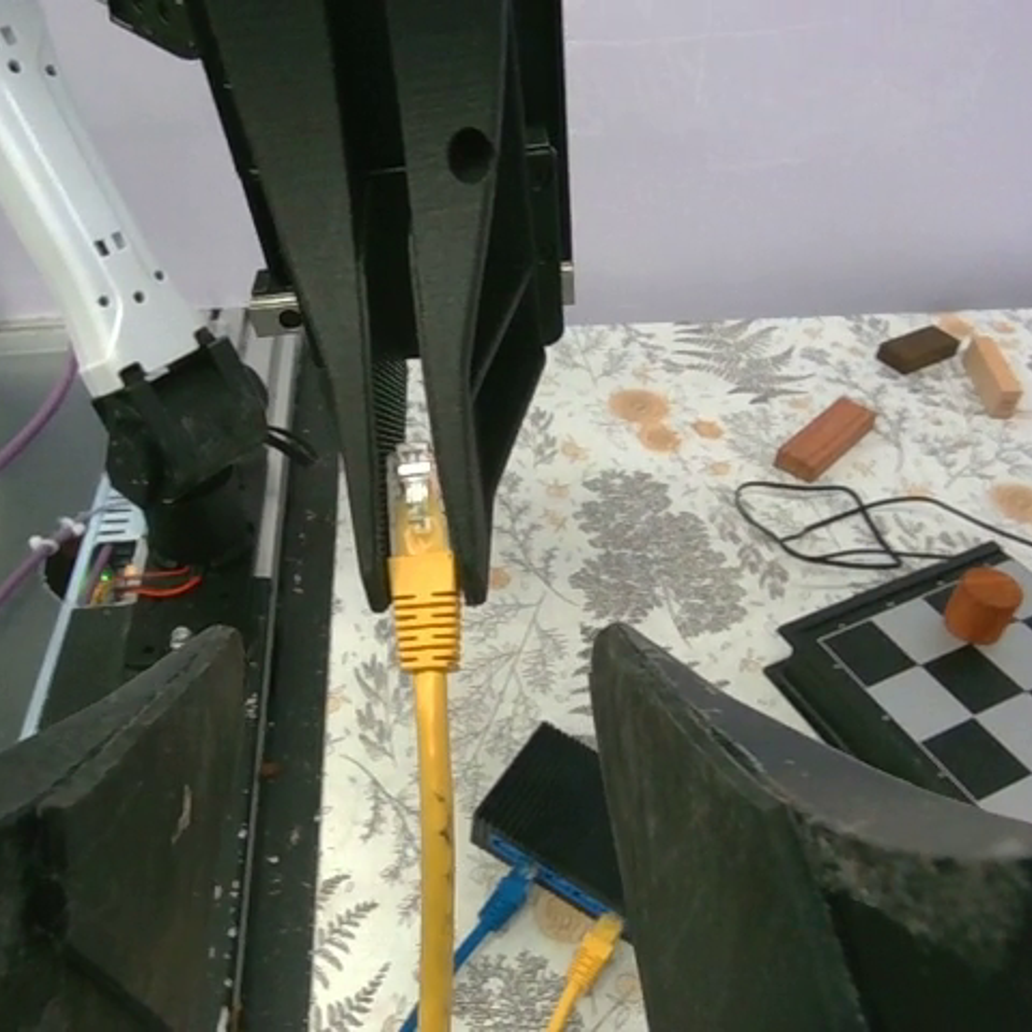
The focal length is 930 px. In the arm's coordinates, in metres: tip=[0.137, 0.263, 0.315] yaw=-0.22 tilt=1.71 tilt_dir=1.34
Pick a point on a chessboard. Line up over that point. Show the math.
Chessboard: pixel (985, 721)
Where the gripper would land: (423, 730)
Error right in the image ≈ 0.265 m
Error up in the image ≈ 0.174 m
Image right, in the arm's axes = (cos(yaw), sin(yaw)) = (cos(-0.22), sin(-0.22)) = (0.976, -0.218)
Image up, in the arm's axes = (-sin(yaw), cos(yaw)) = (0.218, 0.976)
Move = error right * image right + error up * image up = 0.265 * (0.976, -0.218) + 0.174 * (0.218, 0.976) = (0.297, 0.112) m
Goal = tip + move = (0.137, 0.263) + (0.297, 0.112) = (0.434, 0.375) m
Length of the move = sqrt(0.297^2 + 0.112^2) = 0.317 m
Lined up already (within 0.02 m)? 0.317 >= 0.02, so no
